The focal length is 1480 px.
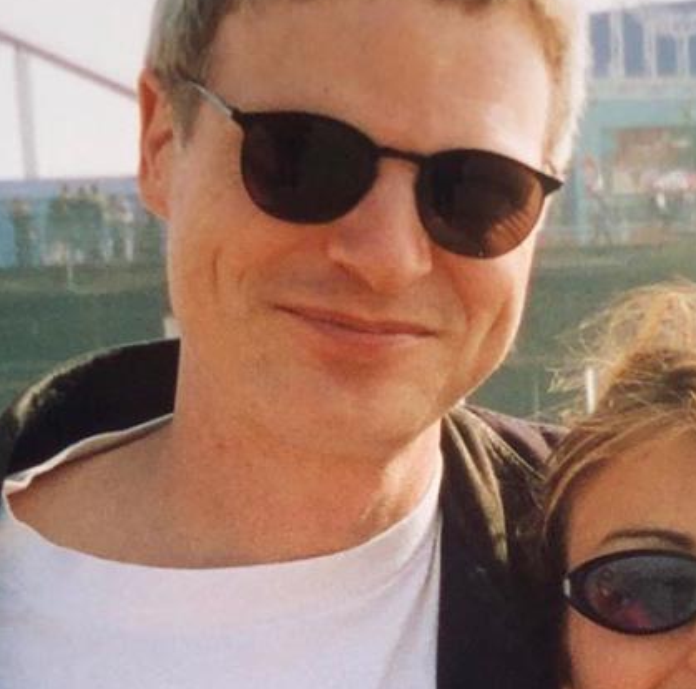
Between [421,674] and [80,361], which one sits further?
[80,361]

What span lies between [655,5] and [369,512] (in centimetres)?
4955

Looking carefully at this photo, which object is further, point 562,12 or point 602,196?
point 602,196

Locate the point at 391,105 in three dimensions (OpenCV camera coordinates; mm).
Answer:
(50, -272, 1699)

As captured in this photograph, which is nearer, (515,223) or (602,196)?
(515,223)

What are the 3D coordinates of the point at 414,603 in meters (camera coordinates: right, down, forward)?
(0.08, 0.32, 1.81)

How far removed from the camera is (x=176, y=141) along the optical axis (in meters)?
1.88

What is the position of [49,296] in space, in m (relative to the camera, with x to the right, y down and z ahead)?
(-5.65, -0.90, 28.93)

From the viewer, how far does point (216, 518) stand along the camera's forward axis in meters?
1.85

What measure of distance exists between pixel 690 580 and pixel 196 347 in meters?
0.68

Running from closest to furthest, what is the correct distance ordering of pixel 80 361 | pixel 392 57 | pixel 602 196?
pixel 392 57 < pixel 80 361 < pixel 602 196

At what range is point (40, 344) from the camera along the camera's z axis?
96.6 ft

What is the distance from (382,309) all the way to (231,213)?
212mm

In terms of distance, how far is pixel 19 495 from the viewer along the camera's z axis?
77.4 inches

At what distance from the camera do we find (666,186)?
112 ft

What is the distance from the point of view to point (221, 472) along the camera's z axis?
188 cm

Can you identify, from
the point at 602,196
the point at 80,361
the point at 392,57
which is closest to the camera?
the point at 392,57

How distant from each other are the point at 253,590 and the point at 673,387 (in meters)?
0.55

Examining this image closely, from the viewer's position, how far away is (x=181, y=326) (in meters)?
1.85

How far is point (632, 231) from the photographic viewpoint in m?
28.8

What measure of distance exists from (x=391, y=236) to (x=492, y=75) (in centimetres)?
22

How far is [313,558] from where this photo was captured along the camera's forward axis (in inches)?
70.8

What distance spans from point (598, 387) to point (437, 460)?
0.24 metres
